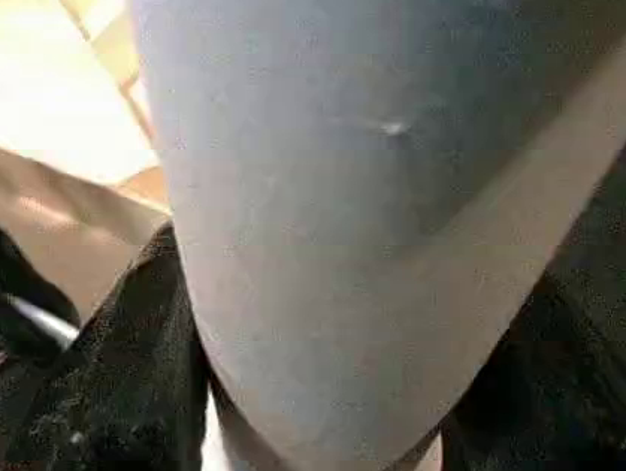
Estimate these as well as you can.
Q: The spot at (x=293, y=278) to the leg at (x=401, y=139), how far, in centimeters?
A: About 2 cm.
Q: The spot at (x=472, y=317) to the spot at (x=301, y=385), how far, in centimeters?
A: About 2 cm.
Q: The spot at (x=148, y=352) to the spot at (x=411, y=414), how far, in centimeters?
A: About 4 cm.
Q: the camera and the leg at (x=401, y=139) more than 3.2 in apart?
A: No
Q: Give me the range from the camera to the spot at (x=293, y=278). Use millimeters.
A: It's roughly 60 mm from the lens.
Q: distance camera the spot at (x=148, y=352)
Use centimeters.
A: Approximately 7 cm.
